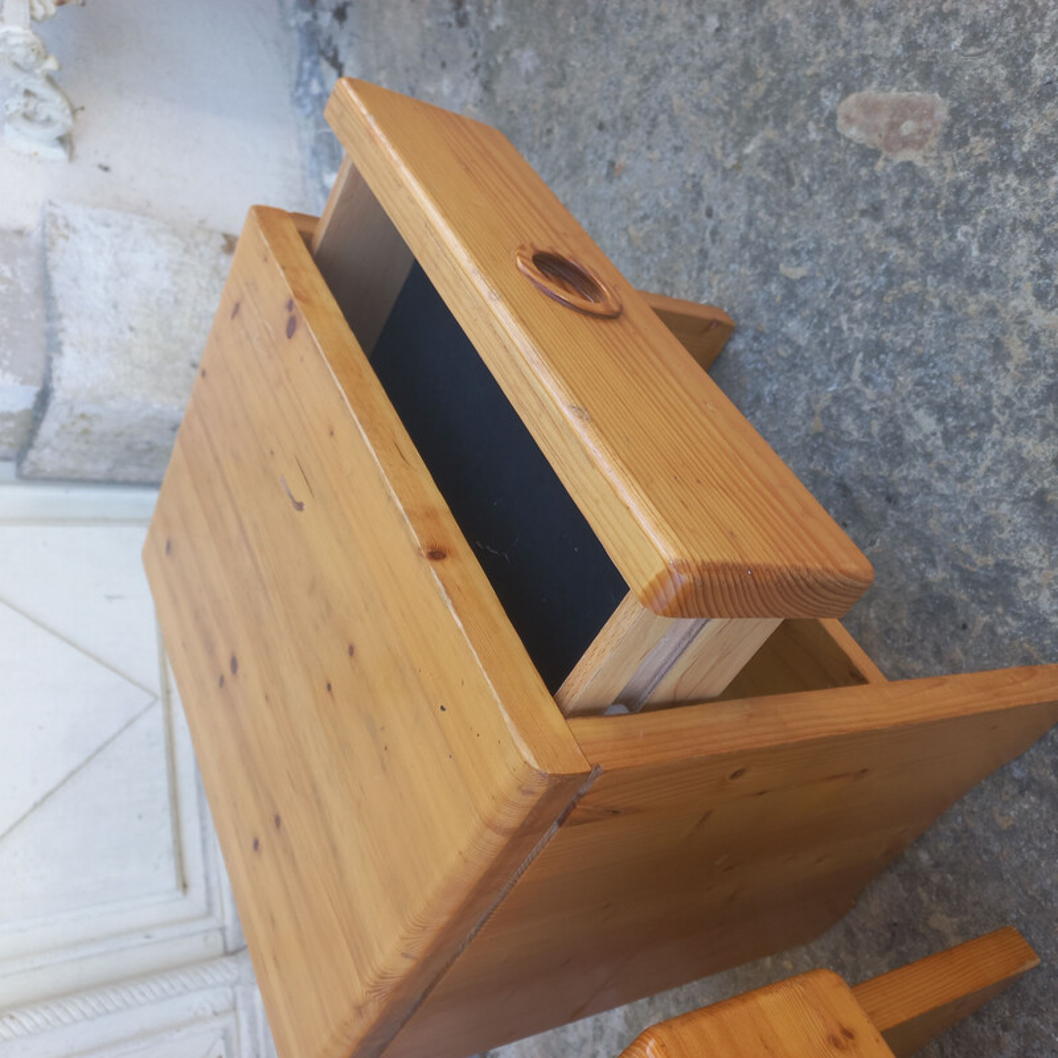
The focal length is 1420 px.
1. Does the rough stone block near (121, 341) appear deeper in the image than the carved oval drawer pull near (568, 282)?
yes
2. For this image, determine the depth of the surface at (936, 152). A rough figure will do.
about 98 cm
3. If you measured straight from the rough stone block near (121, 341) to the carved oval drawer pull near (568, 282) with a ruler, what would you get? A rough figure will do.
about 64 cm
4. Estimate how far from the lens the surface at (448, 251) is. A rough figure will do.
about 78 cm
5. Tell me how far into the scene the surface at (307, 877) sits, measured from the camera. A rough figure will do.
about 83 cm
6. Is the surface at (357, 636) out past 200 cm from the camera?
no
